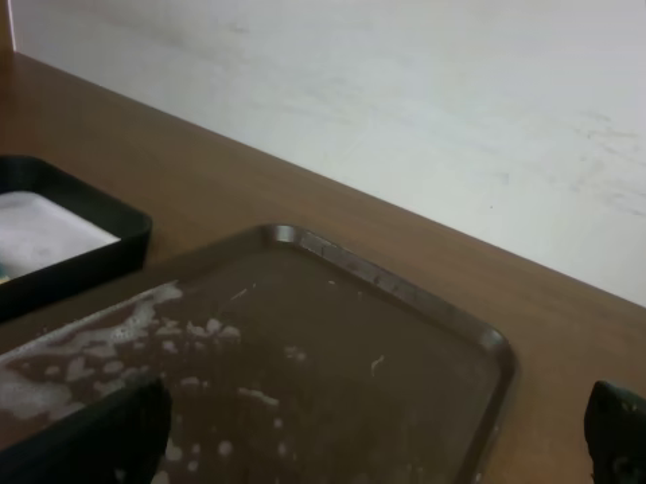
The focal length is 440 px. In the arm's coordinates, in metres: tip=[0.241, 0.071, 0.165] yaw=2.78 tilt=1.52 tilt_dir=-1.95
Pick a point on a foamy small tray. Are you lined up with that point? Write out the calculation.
Foamy small tray: at (66, 235)
Spot straight below the gripper: below the image
Gap right in the image ≈ -0.250 m
Gap up in the image ≈ 0.282 m
Image right, in the arm's axes = (cos(yaw), sin(yaw)) = (cos(2.78), sin(2.78)) = (-0.935, 0.354)
Image up, in the arm's axes = (-sin(yaw), cos(yaw)) = (-0.354, -0.935)
Move = gap right * image right + gap up * image up = -0.250 * (-0.935, 0.354) + 0.282 * (-0.354, -0.935) = (0.134, -0.352) m
Target = tip + move = (0.241, 0.071) + (0.134, -0.352) = (0.375, -0.281) m
Length of the move = sqrt(0.134^2 + (-0.352)^2) = 0.377 m
Lined up (within 0.02 m)? 0.377 >= 0.02, so no
